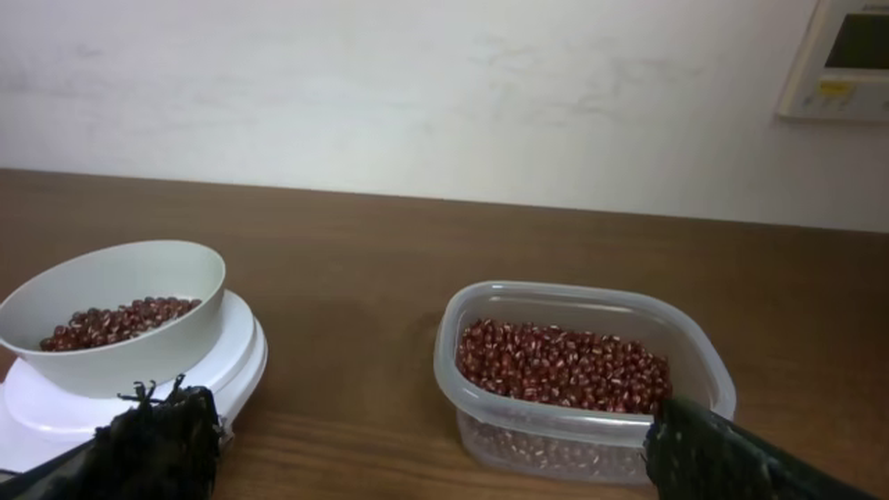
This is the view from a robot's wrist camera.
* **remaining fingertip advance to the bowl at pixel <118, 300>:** 204 mm
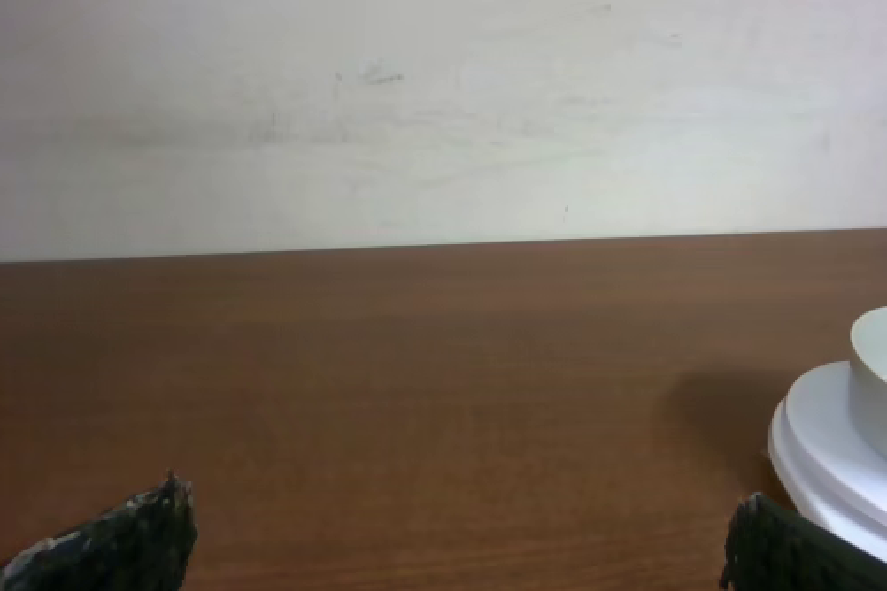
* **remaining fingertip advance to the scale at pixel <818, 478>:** 150 mm
